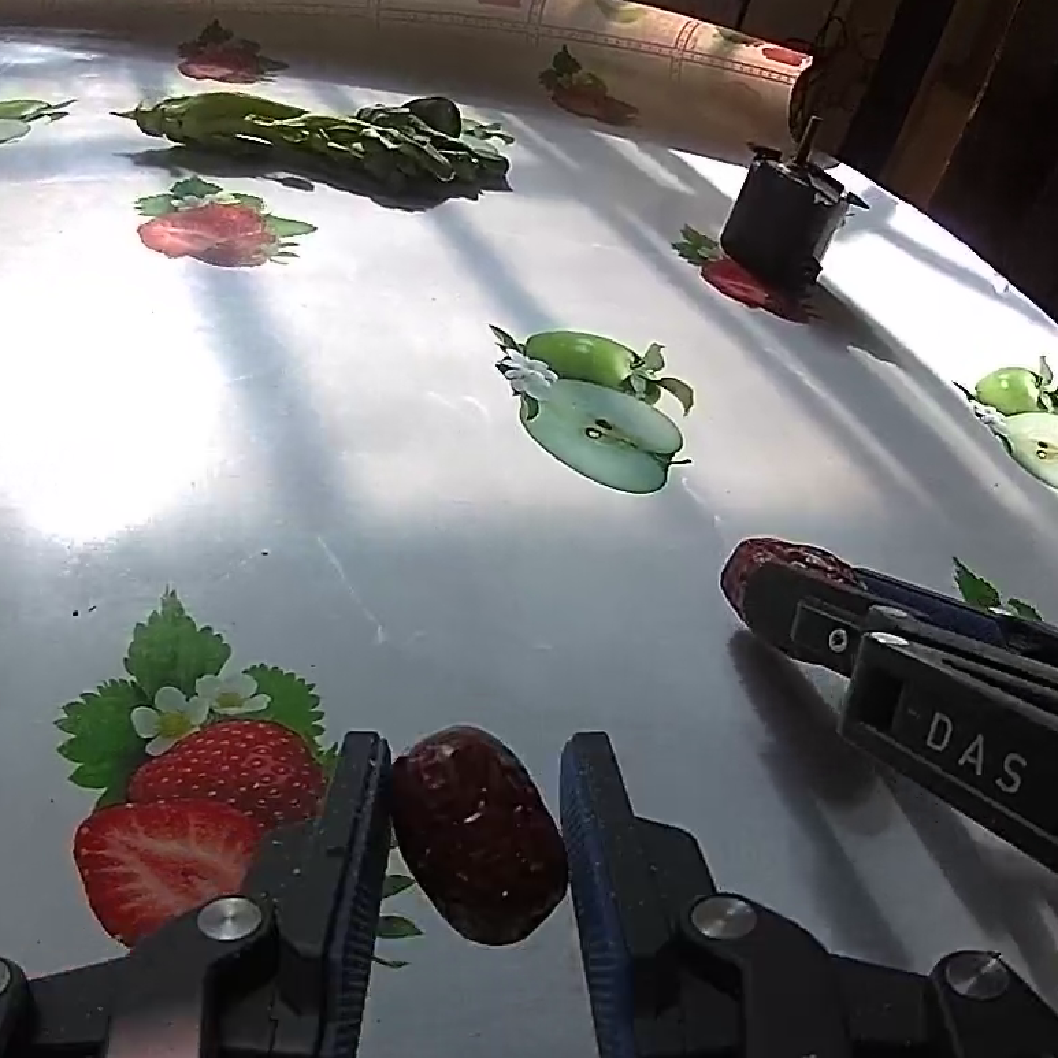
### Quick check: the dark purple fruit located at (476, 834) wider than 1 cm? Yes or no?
Yes

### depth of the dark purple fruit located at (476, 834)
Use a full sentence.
The estimated depth of the dark purple fruit located at (476, 834) from the camera is 11.2 cm.

